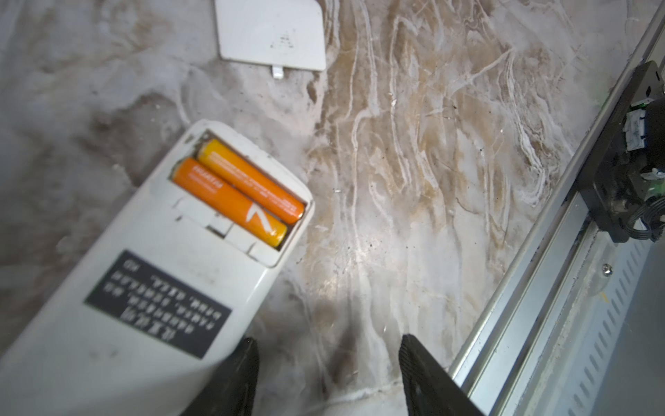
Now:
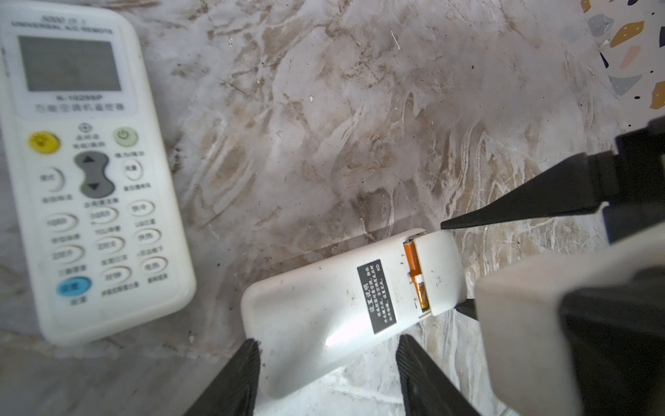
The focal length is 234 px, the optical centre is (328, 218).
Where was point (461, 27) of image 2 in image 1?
out of view
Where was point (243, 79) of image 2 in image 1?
out of view
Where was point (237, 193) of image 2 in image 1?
out of view
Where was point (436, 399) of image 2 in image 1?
on the gripper
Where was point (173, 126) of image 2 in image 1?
out of view
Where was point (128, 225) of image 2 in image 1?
out of view
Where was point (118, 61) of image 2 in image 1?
out of view
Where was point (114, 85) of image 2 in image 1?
out of view
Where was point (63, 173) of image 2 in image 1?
out of view
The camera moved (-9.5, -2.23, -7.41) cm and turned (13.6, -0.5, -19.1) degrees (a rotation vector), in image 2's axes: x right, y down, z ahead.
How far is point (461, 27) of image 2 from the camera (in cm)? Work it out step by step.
Same point in image 1: out of view, so can't triangulate
Depth by eye ≈ 25.5 cm
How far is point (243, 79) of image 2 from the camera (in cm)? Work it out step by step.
Same point in image 1: out of view, so can't triangulate
Depth by eye ≈ 14.9 cm
